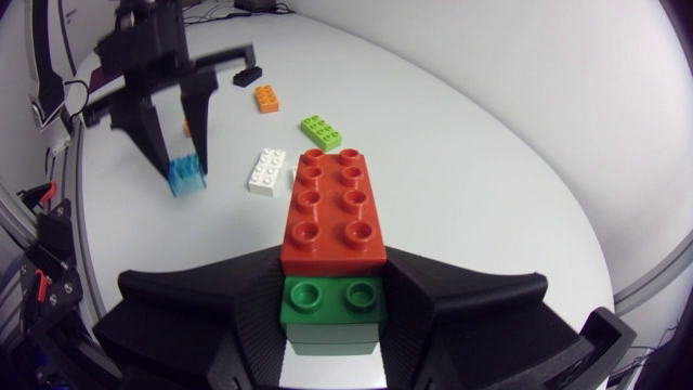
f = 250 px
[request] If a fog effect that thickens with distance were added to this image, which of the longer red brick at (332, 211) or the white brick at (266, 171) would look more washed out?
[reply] the white brick
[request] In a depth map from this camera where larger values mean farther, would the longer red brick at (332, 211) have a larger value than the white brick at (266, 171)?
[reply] no
